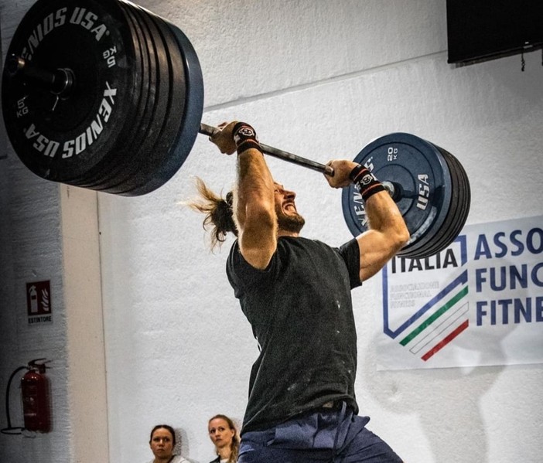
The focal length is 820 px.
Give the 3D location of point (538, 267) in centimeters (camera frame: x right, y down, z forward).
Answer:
(112, 15, 344)

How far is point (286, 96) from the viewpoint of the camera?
4258mm

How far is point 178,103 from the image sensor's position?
2.18 meters

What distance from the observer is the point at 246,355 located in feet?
14.0

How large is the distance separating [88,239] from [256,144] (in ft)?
8.66

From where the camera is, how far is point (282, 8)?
14.2 feet

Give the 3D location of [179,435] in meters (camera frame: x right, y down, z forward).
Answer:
(-0.50, 1.10, 4.43)

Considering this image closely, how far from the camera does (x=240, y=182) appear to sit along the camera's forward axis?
7.62 feet

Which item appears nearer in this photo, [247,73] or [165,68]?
[165,68]

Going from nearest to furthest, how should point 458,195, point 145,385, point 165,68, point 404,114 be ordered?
point 165,68
point 458,195
point 404,114
point 145,385

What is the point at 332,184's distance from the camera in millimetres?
2980

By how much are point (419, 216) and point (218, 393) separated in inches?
68.5

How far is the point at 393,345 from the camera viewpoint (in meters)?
3.79

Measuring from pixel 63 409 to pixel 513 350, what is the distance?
98.4 inches

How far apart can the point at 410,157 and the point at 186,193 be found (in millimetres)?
1756

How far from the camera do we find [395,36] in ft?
12.9

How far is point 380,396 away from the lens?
379 centimetres

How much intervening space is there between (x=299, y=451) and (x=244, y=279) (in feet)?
1.64

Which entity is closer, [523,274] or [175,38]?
[175,38]

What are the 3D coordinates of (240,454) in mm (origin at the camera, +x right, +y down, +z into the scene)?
(-88, 631, 2322)

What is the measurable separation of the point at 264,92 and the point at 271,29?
336mm

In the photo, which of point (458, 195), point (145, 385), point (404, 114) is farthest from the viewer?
point (145, 385)

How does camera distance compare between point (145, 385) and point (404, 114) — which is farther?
point (145, 385)
